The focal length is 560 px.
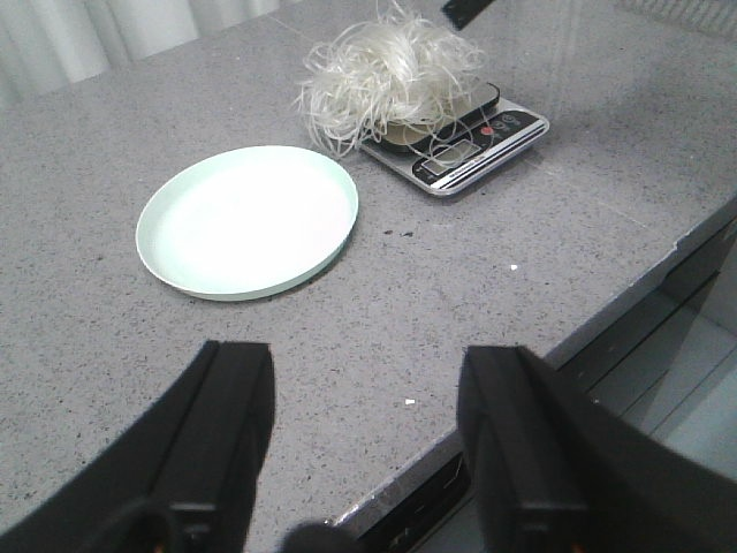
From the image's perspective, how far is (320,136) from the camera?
577 mm

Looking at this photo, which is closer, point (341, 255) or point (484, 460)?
point (484, 460)

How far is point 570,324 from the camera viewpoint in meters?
0.389

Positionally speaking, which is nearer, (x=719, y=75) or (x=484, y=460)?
(x=484, y=460)

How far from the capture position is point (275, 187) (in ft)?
1.689

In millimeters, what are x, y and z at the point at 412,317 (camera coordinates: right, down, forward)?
(31, 48, 404)

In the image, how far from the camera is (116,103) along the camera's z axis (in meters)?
0.666

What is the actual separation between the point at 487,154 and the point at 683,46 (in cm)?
32.5

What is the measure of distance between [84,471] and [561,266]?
395 millimetres

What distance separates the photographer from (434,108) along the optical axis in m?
0.512

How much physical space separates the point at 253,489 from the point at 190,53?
743 millimetres

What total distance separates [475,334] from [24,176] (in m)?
0.477

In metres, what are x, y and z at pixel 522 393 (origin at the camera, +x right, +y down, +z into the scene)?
(0.026, 0.024, 0.097)

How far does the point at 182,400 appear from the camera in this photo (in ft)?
0.298

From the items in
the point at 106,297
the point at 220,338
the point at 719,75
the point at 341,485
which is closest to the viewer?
the point at 341,485

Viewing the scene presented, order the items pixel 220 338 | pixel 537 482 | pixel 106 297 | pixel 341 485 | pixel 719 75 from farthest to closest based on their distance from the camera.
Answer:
pixel 719 75 → pixel 106 297 → pixel 220 338 → pixel 341 485 → pixel 537 482

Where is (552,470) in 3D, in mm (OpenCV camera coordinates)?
(26, 32, 82)

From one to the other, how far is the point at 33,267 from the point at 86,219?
63 millimetres

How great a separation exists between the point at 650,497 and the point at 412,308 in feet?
1.127

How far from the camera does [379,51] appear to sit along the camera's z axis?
478 mm

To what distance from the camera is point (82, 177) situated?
1.845ft

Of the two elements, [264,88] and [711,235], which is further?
[264,88]

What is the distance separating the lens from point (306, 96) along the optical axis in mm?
631
